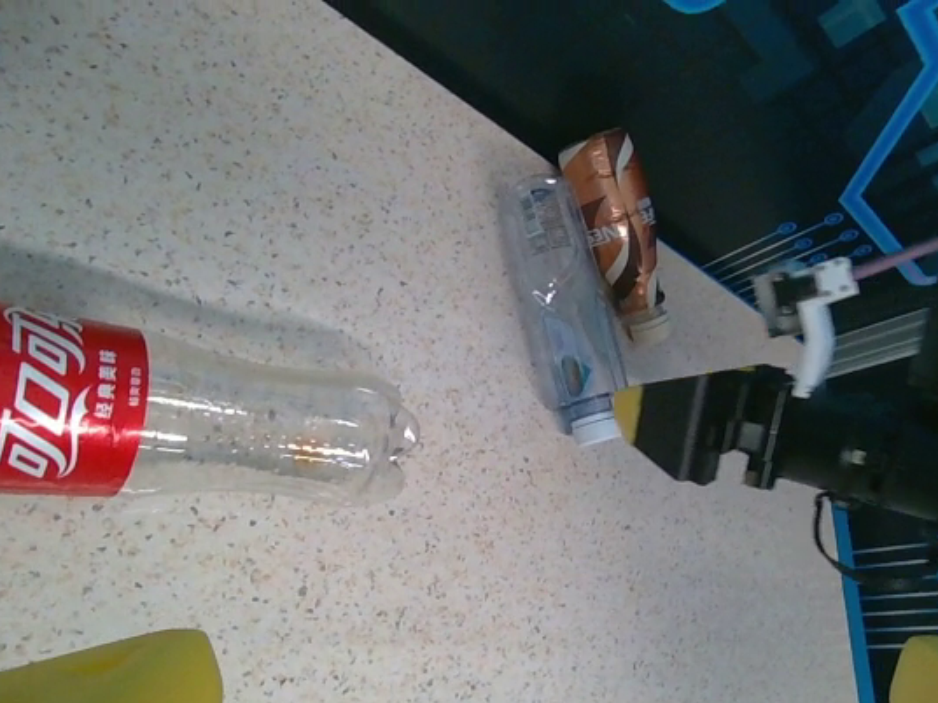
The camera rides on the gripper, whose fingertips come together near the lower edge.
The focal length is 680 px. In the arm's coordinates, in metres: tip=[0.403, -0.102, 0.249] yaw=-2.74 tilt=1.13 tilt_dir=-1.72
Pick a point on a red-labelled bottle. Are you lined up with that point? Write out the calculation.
Red-labelled bottle: pixel (179, 422)
Spot straight below the gripper: (71, 689)
Error right in the image ~ -0.002 m
Error up in the image ~ 0.087 m
Image right, in the arm's axes = (cos(yaw), sin(yaw)) = (cos(-2.74), sin(-2.74)) = (-0.920, -0.391)
Image up, in the arm's axes = (-sin(yaw), cos(yaw)) = (0.391, -0.920)
Move = error right * image right + error up * image up = -0.002 * (-0.920, -0.391) + 0.087 * (0.391, -0.920) = (0.036, -0.079) m
Target = tip + move = (0.403, -0.102) + (0.036, -0.079) = (0.439, -0.181) m
Distance to move = sqrt(0.036**2 + (-0.079)**2) = 0.087 m
Lined up (within 0.02 m)? 0.087 >= 0.02, so no
